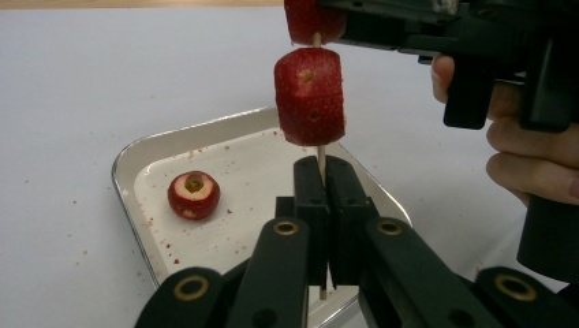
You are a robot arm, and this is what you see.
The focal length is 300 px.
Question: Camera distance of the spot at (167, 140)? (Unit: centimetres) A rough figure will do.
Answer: approx. 20 cm

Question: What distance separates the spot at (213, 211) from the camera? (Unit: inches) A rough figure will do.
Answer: approx. 7 in

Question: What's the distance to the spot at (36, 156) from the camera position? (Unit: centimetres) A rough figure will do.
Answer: approx. 19 cm

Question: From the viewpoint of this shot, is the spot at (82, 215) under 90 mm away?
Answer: no

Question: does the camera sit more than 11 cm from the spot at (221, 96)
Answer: yes

